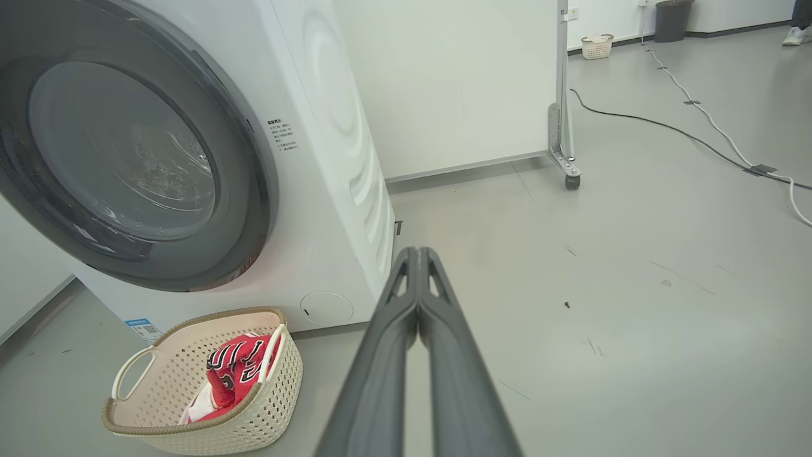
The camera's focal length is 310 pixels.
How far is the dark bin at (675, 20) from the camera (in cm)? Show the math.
Real size ≈ 17.5 cm
Edge pixels: (656, 20), (687, 21)
Size in pixels = √((687 − 656)² + (21 − 20)²) = 31 px
Distance from the camera = focal length × real size ÷ size in pixels = 310 × 17.5 ÷ 31 = 175.0 cm
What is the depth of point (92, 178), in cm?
48.1
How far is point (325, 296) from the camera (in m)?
0.581
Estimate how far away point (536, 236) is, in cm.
69.5
